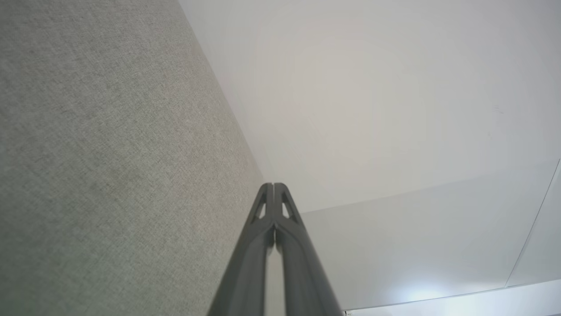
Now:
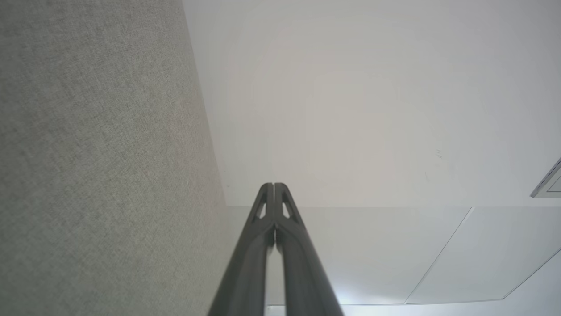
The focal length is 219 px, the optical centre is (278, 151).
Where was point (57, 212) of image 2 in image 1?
[147, 240]
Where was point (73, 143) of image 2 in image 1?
[147, 185]
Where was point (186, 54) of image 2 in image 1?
[215, 90]
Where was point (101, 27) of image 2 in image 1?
[147, 92]
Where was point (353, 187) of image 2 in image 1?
[408, 171]
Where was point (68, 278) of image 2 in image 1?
[164, 291]
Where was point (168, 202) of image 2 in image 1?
[229, 219]
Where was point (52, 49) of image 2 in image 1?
[118, 120]
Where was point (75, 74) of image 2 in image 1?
[138, 133]
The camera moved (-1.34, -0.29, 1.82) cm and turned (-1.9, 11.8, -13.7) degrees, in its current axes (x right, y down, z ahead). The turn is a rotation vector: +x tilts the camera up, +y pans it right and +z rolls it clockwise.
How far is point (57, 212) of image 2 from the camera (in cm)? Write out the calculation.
In image 1: (147, 240)
Lens distortion: too large to triangulate
Depth ≈ 12.4 cm
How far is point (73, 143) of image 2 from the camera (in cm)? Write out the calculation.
In image 1: (147, 185)
Lens distortion: too large to triangulate
Depth ≈ 13.4 cm
